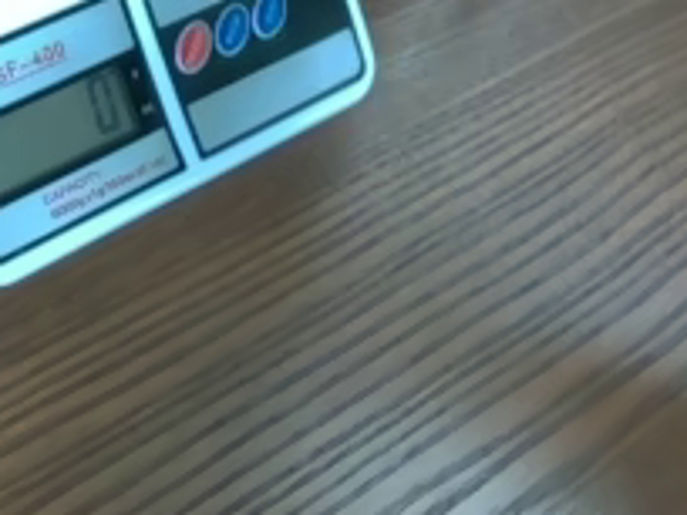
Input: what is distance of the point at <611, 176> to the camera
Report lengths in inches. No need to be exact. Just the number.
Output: 17
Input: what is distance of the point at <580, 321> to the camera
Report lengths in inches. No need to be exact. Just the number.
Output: 17
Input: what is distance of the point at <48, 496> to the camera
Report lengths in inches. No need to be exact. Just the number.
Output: 12
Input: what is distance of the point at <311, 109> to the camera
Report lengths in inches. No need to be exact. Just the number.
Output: 13
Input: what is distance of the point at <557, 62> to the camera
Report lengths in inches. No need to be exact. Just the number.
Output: 17
